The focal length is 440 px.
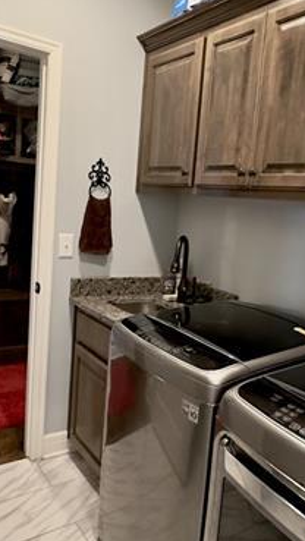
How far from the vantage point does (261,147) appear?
65.8 inches

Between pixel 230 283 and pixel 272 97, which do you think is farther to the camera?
pixel 230 283

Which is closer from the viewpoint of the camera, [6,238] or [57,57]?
[57,57]

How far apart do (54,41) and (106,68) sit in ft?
0.89

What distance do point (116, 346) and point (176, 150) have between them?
1032 millimetres

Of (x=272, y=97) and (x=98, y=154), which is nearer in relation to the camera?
(x=272, y=97)

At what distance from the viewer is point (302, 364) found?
1.33 meters

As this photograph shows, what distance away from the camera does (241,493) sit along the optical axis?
3.46 ft

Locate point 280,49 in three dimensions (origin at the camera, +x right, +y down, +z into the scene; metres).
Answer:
(0.48, -0.81, 1.59)

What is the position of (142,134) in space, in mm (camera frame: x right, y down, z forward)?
(-36, -743, 2469)

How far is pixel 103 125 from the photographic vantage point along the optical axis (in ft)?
7.90

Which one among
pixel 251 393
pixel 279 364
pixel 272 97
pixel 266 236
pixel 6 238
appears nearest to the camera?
pixel 251 393

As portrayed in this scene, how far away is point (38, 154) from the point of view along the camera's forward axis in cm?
236

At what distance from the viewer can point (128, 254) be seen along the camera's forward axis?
2603mm

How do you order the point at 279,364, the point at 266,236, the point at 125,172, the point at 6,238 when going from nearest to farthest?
the point at 279,364 < the point at 266,236 < the point at 125,172 < the point at 6,238

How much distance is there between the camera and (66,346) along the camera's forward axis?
2.48 m

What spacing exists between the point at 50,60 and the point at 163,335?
150 centimetres

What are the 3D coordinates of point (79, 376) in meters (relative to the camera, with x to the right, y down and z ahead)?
(-0.36, 0.55, 2.39)

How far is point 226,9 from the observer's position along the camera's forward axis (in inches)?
72.9

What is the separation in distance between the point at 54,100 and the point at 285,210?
1238 mm

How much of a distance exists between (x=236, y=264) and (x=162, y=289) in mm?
585

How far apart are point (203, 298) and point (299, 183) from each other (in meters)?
0.98

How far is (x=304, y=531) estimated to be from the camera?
2.82ft
